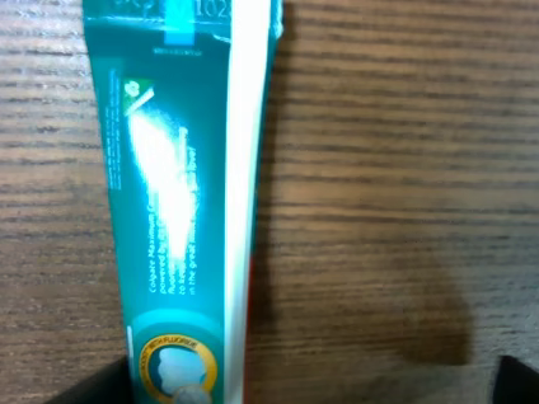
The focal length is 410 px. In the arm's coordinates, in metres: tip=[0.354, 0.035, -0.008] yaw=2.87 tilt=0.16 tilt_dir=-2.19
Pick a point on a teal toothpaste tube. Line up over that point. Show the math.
Teal toothpaste tube: pixel (182, 51)
Going straight down, the gripper lands at: (317, 363)
Gap right in the image ≈ -0.022 m
Gap up in the image ≈ 0.069 m
Image right, in the arm's axes = (cos(yaw), sin(yaw)) = (cos(2.87), sin(2.87)) = (-0.963, 0.268)
Image up, in the arm's axes = (-sin(yaw), cos(yaw)) = (-0.268, -0.963)
Move = gap right × image right + gap up × image up = -0.022 × (-0.963, 0.268) + 0.069 × (-0.268, -0.963) = (0.003, -0.072) m
New position = tip + move = (0.354, 0.035) + (0.003, -0.072) = (0.357, -0.037) m
Length of the move = √(0.003² + (-0.072)²) = 0.072 m
Lined up to begin with (within 0.02 m)? 0.072 ≥ 0.02, so no
